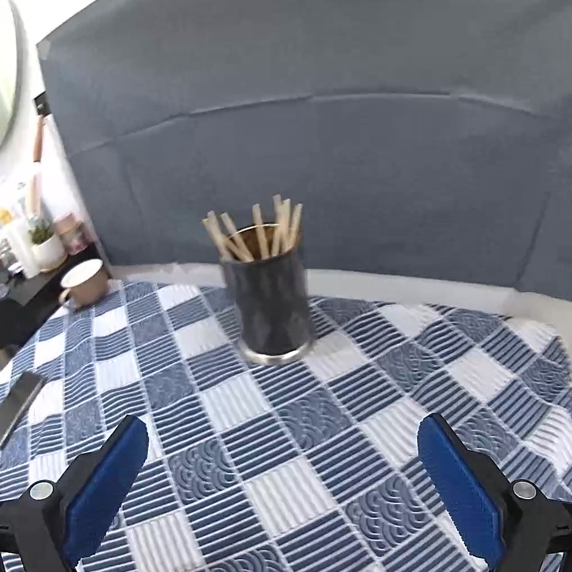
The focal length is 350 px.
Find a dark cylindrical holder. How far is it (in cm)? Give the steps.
Pixel: (268, 292)
Endpoints: (237, 311), (306, 295)
Size in pixels = sqrt((306 - 237)**2 + (311 - 295)**2) = 71 px
Real size ~ 9.0 cm
Depth = focal length * real size / size in pixels = 350 * 9.0 / 71 = 44.4 cm
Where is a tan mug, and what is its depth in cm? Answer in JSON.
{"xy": [84, 285], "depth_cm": 63.5}
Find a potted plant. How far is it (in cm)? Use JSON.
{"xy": [50, 254], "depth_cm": 69.1}
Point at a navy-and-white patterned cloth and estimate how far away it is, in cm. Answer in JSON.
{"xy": [284, 535], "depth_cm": 29.5}
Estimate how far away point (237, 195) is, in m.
0.570
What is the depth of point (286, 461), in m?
0.360
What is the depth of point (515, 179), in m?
0.381
